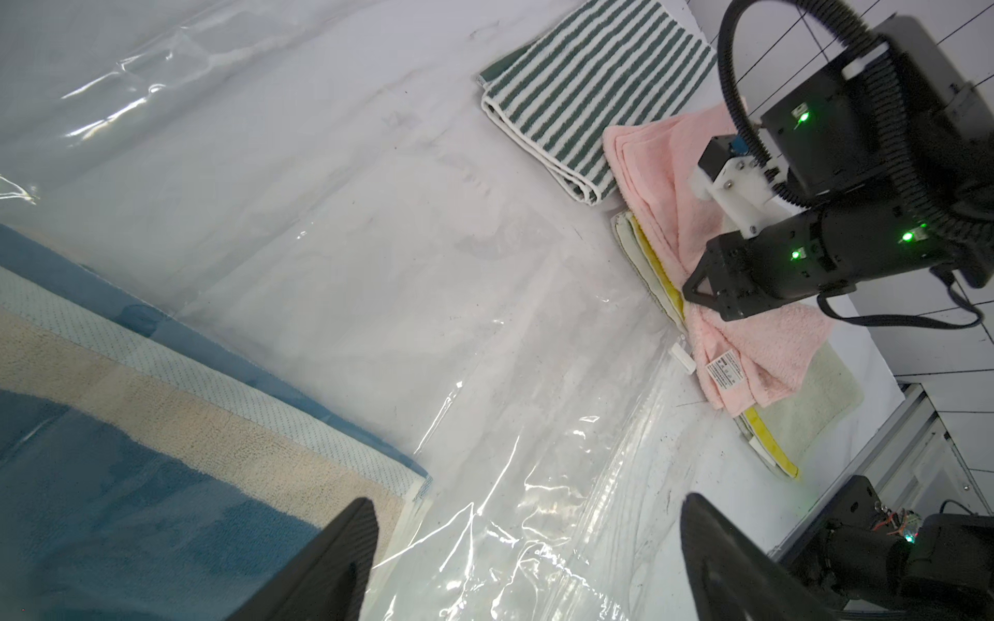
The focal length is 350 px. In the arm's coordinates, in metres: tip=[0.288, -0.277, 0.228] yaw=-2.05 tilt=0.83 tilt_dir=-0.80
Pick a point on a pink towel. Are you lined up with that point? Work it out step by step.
Pink towel: pixel (654, 153)
Spot straight below the gripper: (425, 455)
Offset right in the picture ≈ 0.225 m
Offset up in the picture ≈ 0.294 m
Picture right, in the arm's axes = (cos(yaw), sin(yaw)) = (cos(-2.05), sin(-2.05)) = (-0.461, -0.887)
Picture up, in the arm's axes = (-sin(yaw), cos(yaw)) = (0.887, -0.461)
Move = offset right · picture right + offset up · picture up = 0.225 · (-0.461, -0.887) + 0.294 · (0.887, -0.461) = (0.157, -0.335) m
New position = tip + move = (0.288, -0.277) + (0.157, -0.335) = (0.445, -0.612) m
Distance to move = √(0.157² + (-0.335)²) = 0.370 m
Lined up (within 0.02 m)? 0.370 ≥ 0.02, so no
